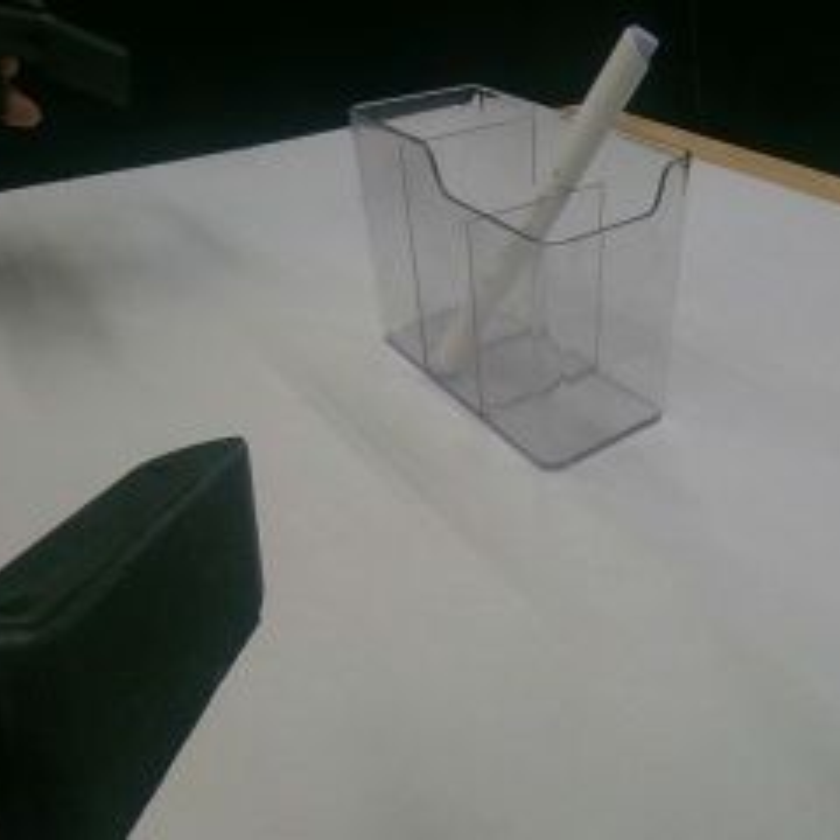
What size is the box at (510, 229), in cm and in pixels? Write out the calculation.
Physical size ≈ 12.7 cm
Endpoints: (490, 422), (524, 102)
Apparent size = √((524 - 490)² + (422 - 102)²) = 322 px
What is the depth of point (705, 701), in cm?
19.6
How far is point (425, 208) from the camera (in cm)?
26.6
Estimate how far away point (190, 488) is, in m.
0.074
